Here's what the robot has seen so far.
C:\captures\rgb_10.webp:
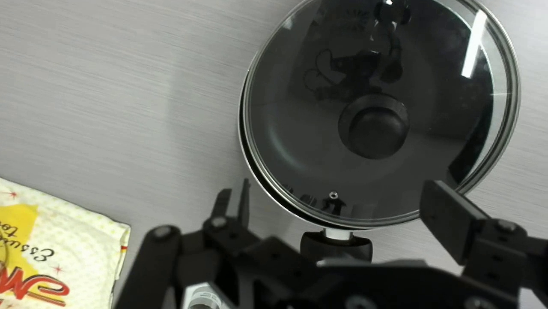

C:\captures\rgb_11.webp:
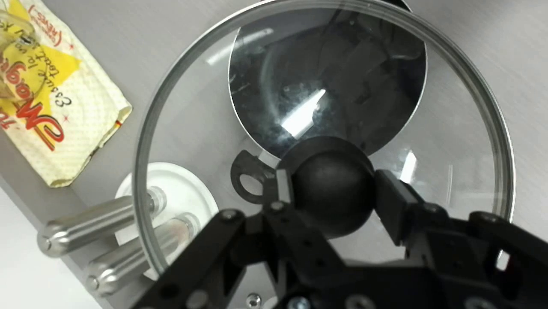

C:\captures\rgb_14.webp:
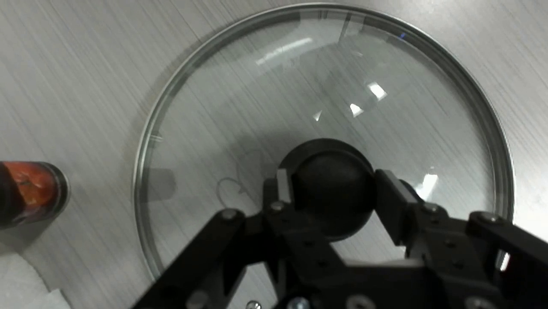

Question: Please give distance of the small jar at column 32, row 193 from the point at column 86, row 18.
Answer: 127 mm.

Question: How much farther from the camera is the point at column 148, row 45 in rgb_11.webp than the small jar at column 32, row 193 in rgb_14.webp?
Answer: 392 mm.

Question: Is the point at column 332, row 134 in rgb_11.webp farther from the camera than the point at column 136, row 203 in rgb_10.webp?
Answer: No.

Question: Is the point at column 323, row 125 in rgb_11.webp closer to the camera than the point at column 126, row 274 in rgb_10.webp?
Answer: Yes.

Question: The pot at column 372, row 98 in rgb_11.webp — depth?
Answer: 220 mm.

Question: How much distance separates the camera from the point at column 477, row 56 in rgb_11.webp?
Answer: 436 mm.

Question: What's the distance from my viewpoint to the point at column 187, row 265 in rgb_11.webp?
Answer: 95 mm.

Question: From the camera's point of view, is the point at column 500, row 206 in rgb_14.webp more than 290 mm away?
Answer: No.

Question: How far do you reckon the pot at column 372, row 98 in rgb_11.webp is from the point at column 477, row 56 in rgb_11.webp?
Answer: 317 mm.

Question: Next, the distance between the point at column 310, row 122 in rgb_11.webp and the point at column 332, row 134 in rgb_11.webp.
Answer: 18 mm.

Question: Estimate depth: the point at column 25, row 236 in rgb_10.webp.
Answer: 498 mm.

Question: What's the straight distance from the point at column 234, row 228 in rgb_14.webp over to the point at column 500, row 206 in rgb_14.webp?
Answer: 194 mm.

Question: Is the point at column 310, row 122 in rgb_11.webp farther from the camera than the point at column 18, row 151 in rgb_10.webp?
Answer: No.

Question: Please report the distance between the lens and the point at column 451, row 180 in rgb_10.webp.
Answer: 332 mm.

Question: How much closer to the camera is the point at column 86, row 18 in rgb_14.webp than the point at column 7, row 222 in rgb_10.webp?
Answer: 267 mm.

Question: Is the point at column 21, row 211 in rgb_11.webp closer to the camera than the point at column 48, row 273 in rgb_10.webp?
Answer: No.

